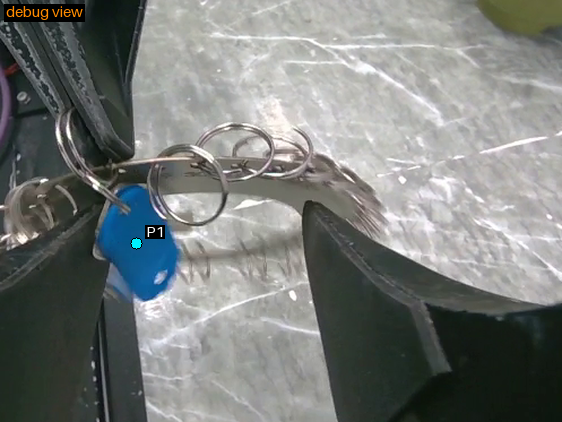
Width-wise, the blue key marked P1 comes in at 19 mm.
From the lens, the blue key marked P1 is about 124 mm away.
